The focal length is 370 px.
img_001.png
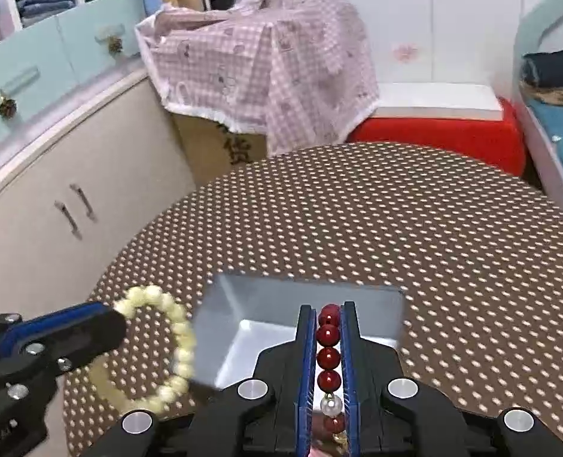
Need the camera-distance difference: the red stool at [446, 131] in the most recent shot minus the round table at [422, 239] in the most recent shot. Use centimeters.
approx. 92.7 cm
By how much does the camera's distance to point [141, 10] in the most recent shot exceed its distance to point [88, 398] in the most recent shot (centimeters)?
approx. 78.7 cm
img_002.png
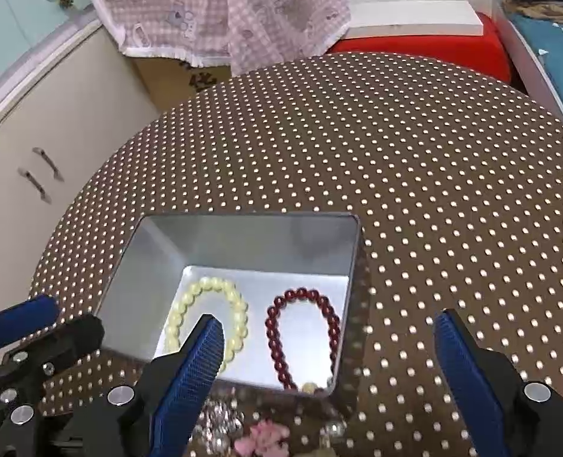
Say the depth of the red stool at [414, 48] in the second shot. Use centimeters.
approx. 116.4 cm
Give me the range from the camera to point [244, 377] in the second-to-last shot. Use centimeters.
approx. 28.2 cm
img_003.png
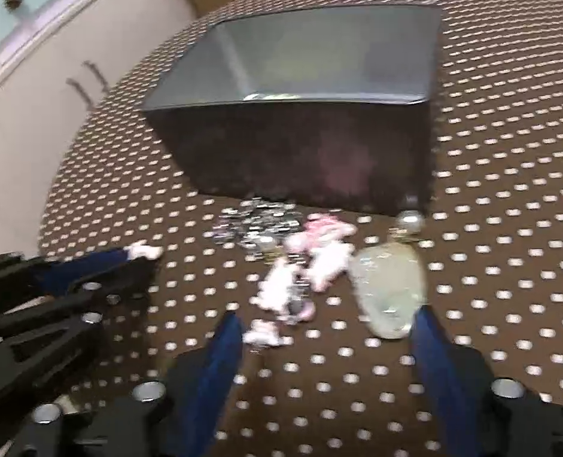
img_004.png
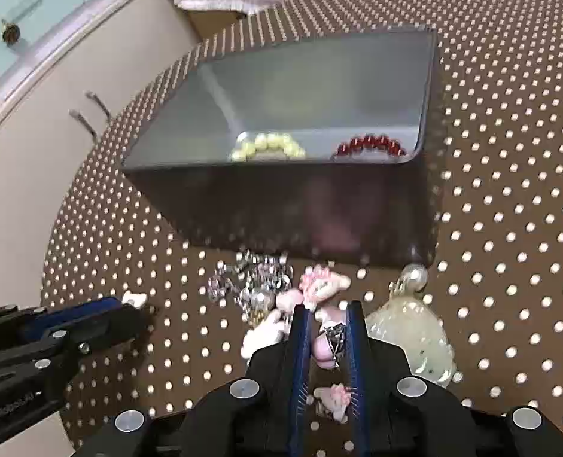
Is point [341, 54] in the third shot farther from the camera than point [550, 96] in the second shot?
no
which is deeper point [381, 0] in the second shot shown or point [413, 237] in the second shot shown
point [381, 0] in the second shot shown
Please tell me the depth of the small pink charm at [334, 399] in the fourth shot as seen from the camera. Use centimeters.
approx. 13.7 cm
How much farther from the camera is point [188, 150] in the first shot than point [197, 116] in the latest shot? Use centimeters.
106.6 cm
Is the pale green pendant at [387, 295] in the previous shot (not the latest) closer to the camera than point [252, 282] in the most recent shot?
yes
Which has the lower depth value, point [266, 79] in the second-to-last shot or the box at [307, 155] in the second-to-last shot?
the box at [307, 155] in the second-to-last shot
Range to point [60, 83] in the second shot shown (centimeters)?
approx. 81.7 cm
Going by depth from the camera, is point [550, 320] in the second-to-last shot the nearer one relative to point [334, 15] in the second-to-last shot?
yes
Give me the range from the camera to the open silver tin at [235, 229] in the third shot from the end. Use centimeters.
approx. 22.6 cm
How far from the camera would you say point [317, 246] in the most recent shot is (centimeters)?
approx. 16.8 cm
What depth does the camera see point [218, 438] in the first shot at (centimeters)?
approx. 6.4 cm
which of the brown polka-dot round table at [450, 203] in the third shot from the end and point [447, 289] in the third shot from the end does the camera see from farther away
the brown polka-dot round table at [450, 203] in the third shot from the end
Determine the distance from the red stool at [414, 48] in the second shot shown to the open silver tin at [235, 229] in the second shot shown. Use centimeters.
approx. 125.0 cm
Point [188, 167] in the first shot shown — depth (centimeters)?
approx. 133.6 cm
